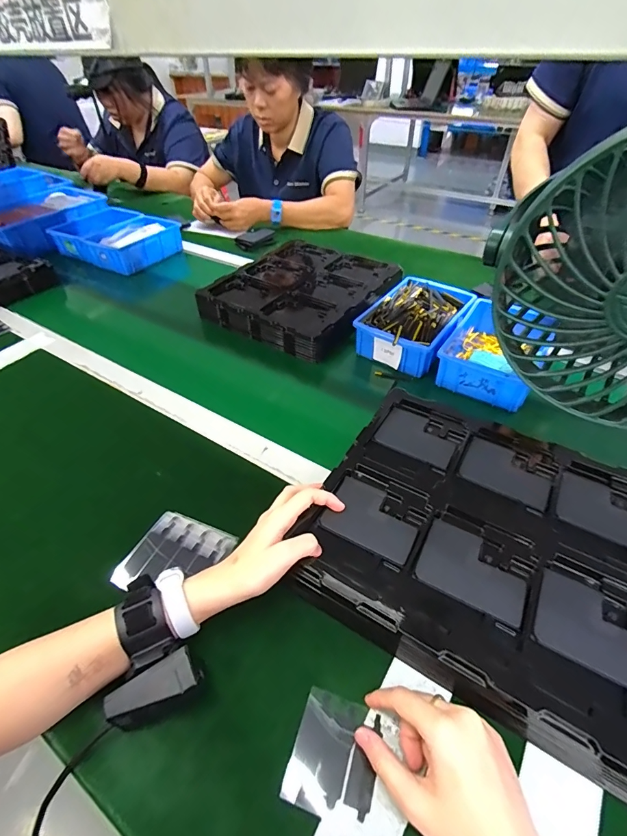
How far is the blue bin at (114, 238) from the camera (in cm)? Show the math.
Opposite edges: (54, 226), (174, 255)
Actual size ≈ 29.8 cm
Apparent size = √((174 − 54)² + (255 − 226)²) = 123 px
Focal length ≈ 390 px
Depth = focal length × actual size / apparent size = 390 × 29.8 / 123 = 94.5 cm
